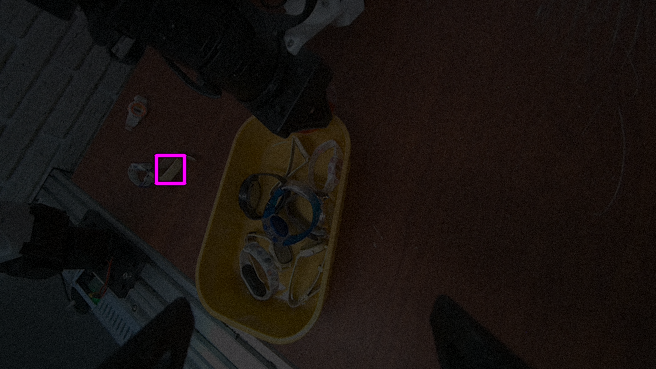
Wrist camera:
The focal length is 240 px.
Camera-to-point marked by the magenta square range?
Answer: Roughly 41.6 cm from the viewpoint.
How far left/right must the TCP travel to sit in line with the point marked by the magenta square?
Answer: Estimate: 24.7 cm to the left.
